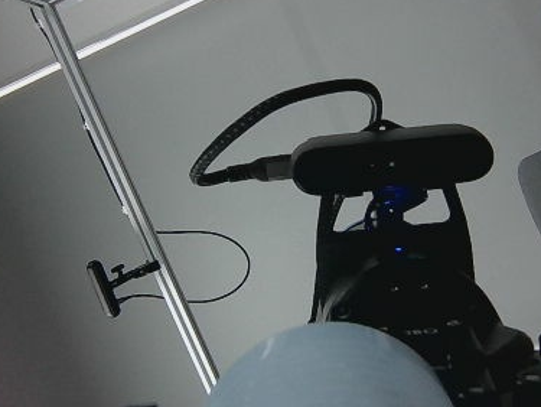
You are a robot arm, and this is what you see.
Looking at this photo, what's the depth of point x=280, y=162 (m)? 0.32
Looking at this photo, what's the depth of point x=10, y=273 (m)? 2.70
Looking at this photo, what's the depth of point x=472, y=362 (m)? 0.21
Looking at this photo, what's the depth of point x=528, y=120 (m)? 2.34
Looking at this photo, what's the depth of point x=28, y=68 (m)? 2.57
